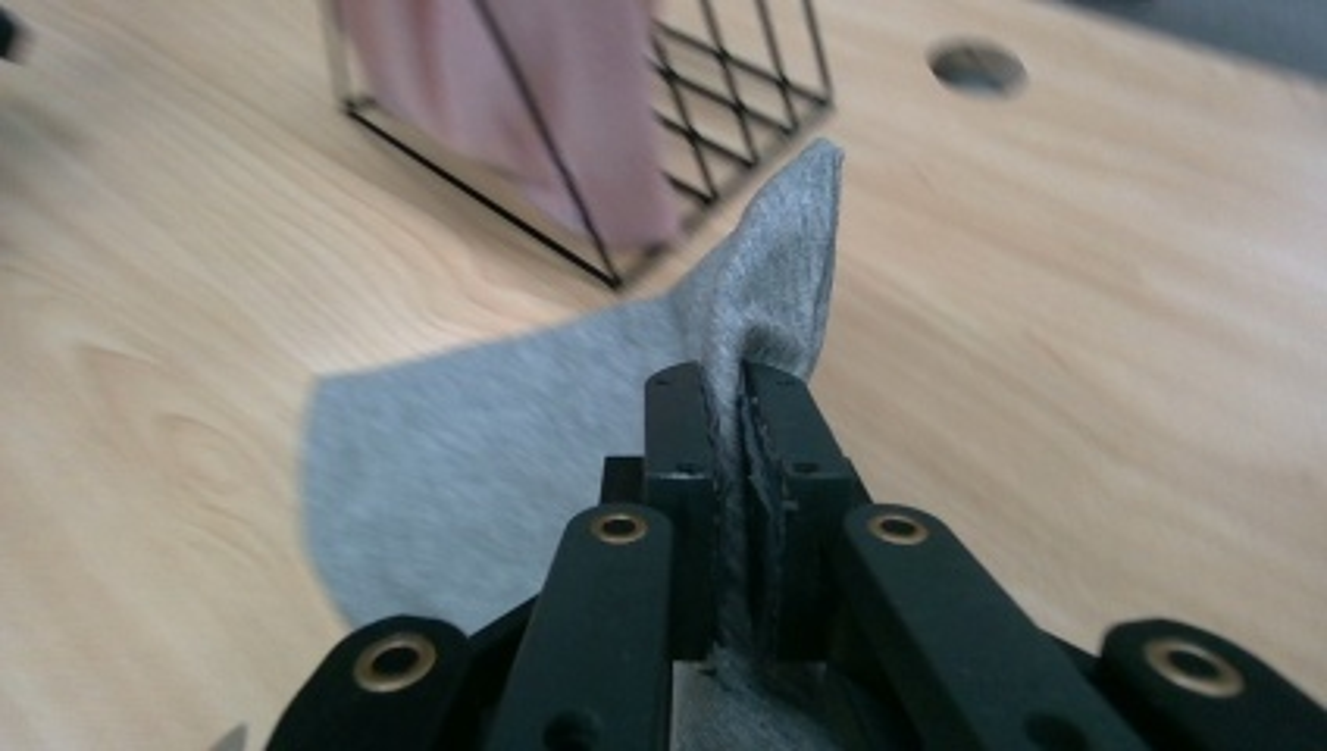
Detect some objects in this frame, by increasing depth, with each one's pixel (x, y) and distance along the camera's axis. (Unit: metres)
- pink cloth: [436, 67]; 0.254 m
- black wire basket: [737, 82]; 0.350 m

